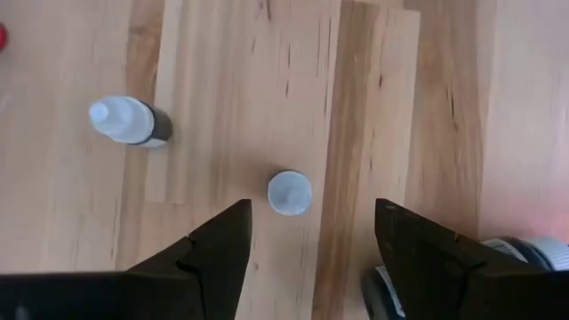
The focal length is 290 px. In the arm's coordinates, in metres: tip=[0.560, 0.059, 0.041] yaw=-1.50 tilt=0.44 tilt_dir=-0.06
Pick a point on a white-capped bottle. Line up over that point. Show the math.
White-capped bottle: pixel (291, 193)
Where the gripper would land: (315, 209)
Error right in the picture ≈ -0.010 m
Error up in the picture ≈ 0.006 m
Picture right, in the arm's axes = (cos(yaw), sin(yaw)) = (cos(-1.50), sin(-1.50)) = (0.071, -0.997)
Picture up, in the arm's axes = (-sin(yaw), cos(yaw)) = (0.997, 0.071)
Move = error right × picture right + error up × picture up = -0.010 × (0.071, -0.997) + 0.006 × (0.997, 0.071) = (0.005, 0.010) m
Target = tip + move = (0.560, 0.059) + (0.005, 0.010) = (0.565, 0.069) m
Distance to move = √(0.005² + 0.010²) = 0.011 m
Lined up before moving (within 0.02 m)? 0.011 < 0.02, so yes
